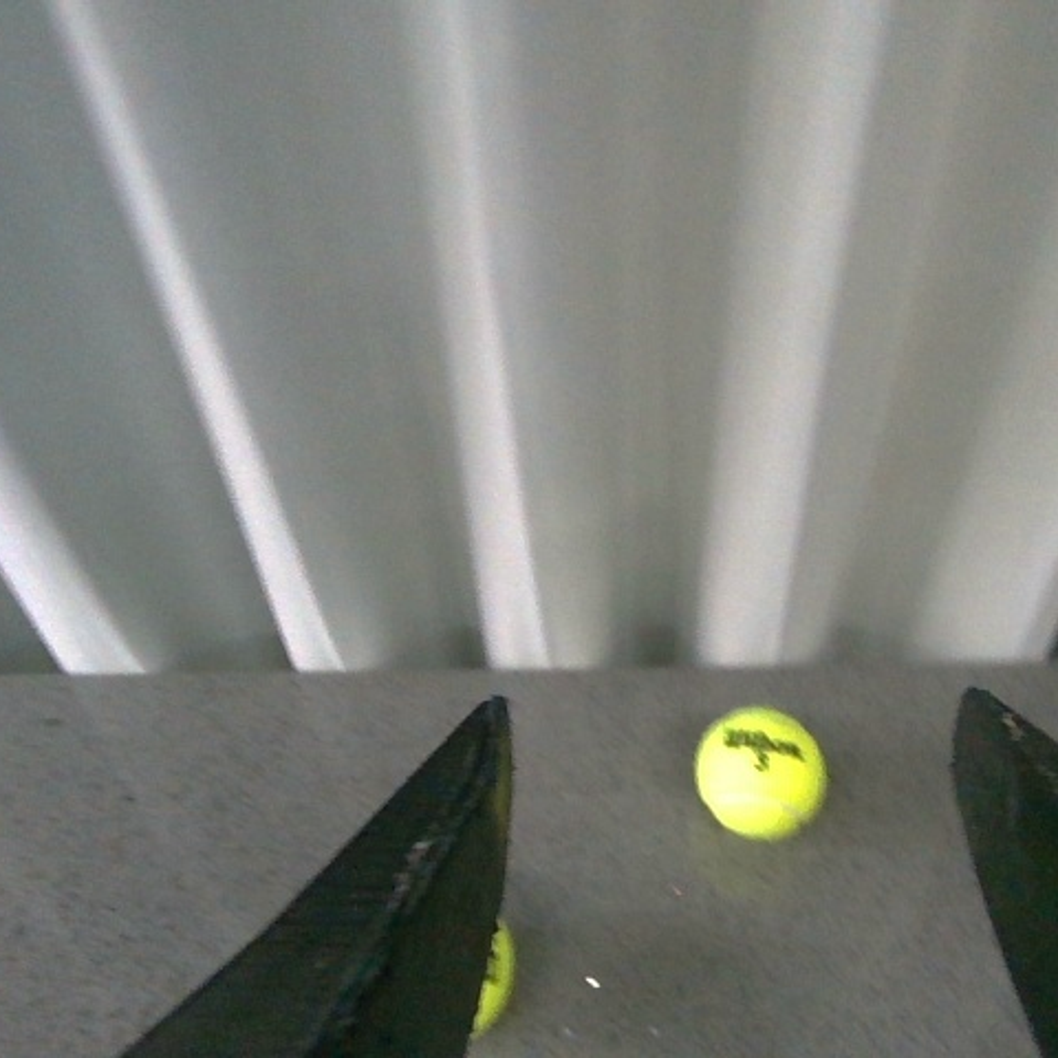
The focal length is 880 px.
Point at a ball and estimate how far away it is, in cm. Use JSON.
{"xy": [761, 772], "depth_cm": 46.3}
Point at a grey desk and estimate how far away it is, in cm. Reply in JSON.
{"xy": [155, 796], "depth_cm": 50.0}
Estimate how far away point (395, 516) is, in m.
0.531
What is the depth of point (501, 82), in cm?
35.1
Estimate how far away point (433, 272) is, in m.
0.421
